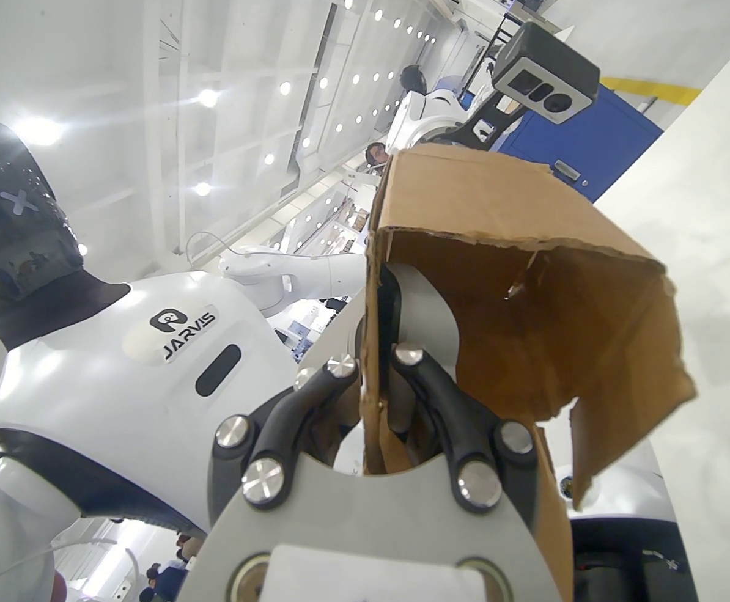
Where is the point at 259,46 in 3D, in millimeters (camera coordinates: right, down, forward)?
(-1579, -3854, 4092)

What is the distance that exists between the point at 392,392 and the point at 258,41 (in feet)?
18.93

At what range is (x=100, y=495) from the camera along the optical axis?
10.36 inches

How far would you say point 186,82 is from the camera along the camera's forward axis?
350.9cm

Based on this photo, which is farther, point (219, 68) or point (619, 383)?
point (219, 68)

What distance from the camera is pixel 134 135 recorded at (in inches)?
131.17

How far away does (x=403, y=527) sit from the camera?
5.4 cm

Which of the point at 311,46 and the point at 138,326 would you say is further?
the point at 311,46

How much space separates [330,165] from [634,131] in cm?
664.2

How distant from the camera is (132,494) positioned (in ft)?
0.90

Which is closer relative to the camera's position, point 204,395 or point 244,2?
point 204,395

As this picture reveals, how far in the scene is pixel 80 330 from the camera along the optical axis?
0.980 ft

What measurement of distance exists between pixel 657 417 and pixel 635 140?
1.35 meters

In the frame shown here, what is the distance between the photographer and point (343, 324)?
10.4cm

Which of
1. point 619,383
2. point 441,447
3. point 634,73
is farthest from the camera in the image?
point 634,73

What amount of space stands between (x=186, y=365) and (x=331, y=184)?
22.181ft

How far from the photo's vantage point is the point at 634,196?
1.570ft

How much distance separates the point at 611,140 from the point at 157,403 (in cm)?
142.7

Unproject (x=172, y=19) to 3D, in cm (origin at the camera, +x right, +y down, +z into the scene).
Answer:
(-222.4, -323.7, 296.9)

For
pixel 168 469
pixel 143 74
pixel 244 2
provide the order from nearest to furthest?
pixel 168 469 → pixel 143 74 → pixel 244 2

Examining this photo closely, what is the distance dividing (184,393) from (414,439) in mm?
295

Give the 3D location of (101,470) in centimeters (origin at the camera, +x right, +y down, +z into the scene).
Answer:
(-24.0, 15.5, 25.7)

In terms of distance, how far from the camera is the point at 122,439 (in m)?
0.26
